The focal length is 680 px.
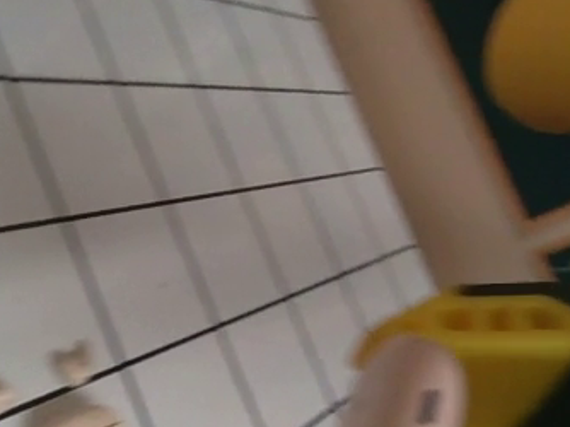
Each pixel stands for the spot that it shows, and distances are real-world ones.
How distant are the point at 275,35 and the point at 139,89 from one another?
26.7cm

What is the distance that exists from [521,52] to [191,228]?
486mm

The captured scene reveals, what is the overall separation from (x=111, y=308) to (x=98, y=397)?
0.199ft

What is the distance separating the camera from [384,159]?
2.948ft

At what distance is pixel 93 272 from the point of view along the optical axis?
419mm

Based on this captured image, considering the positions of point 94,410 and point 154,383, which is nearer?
point 94,410

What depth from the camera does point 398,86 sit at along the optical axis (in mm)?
884

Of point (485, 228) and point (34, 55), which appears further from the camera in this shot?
point (485, 228)

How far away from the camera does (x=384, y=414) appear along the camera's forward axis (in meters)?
0.160

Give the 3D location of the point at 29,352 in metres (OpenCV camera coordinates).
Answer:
(-0.142, 0.077, 0.358)

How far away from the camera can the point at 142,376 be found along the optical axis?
41.5 centimetres

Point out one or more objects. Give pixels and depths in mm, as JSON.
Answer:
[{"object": "case", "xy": [398, 405], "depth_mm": 160}]

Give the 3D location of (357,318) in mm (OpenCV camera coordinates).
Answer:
(68, 102, 654)

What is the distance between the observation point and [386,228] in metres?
0.783

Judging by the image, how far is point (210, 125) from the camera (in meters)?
0.593

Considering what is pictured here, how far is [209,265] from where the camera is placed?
51.3 cm

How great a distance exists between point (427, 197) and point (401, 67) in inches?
6.46

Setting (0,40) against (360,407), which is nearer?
(360,407)
